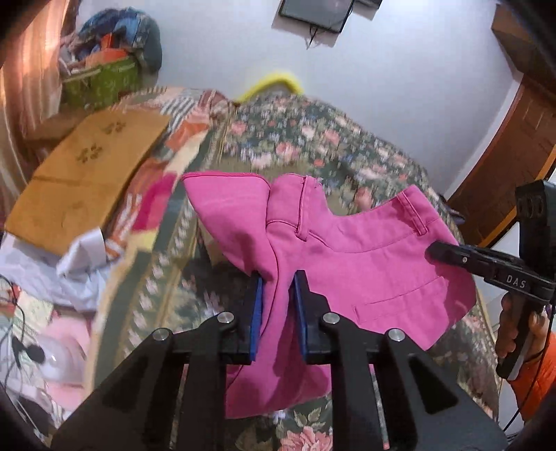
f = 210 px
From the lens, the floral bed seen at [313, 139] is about fifty-four centimetres away.
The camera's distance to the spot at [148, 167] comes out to forty-three centimetres.
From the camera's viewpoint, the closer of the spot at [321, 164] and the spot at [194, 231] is the spot at [194, 231].
